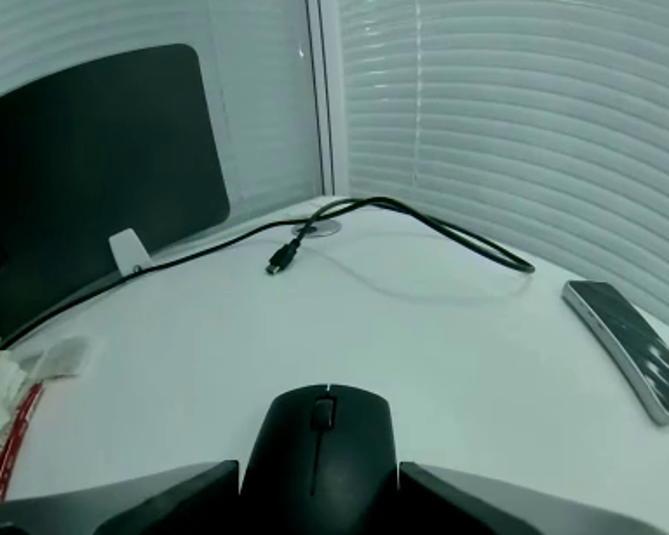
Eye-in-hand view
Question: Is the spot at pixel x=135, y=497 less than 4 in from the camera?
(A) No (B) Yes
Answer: B

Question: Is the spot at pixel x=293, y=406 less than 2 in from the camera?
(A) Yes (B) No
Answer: B

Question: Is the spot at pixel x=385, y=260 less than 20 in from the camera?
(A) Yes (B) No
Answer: A

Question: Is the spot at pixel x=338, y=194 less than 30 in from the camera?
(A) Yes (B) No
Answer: A

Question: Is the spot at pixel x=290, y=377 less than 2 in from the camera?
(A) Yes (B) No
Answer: B

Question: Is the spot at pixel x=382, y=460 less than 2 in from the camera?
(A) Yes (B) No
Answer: B

